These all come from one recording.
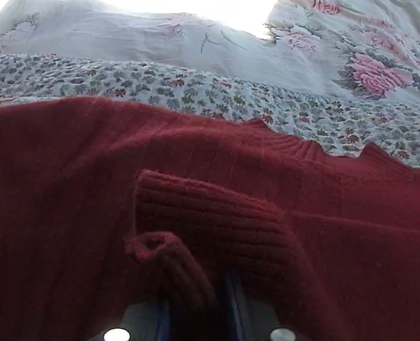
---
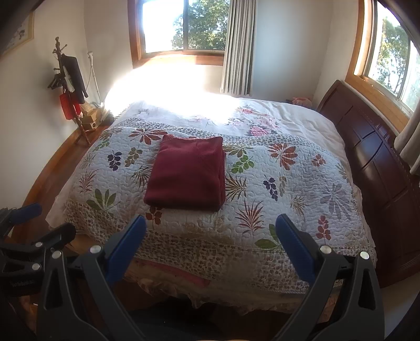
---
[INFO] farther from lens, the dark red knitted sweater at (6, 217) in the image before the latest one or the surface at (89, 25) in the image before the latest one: surface at (89, 25) in the image before the latest one
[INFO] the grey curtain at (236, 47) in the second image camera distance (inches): 56.7
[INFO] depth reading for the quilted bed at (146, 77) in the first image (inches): 12.6
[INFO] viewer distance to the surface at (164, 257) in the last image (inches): 19.4
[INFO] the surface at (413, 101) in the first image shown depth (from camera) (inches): 19.6
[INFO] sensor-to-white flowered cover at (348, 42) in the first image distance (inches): 24.7
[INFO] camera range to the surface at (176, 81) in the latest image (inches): 77.8
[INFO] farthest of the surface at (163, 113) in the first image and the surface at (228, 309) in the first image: surface at (163, 113) in the first image
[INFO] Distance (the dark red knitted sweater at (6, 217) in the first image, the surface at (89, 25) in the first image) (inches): 28.3
